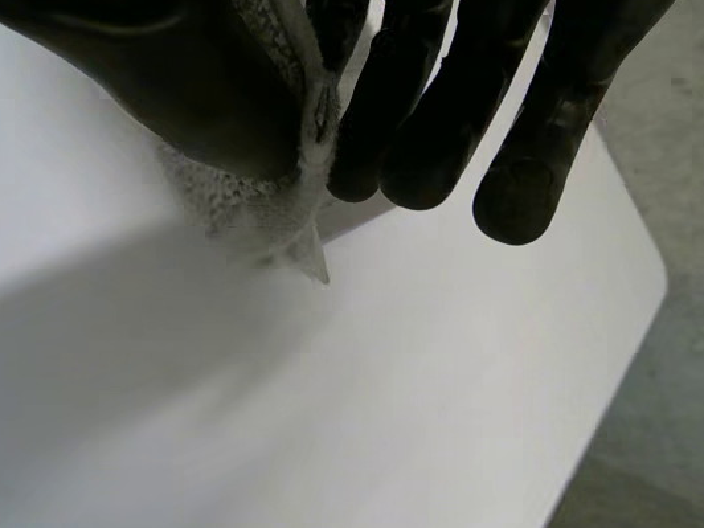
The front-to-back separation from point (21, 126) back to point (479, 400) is 16.2 centimeters.
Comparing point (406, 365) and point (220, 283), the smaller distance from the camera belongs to point (220, 283).
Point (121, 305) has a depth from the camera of 23.5 centimeters.
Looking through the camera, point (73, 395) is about 21.7 centimeters away.
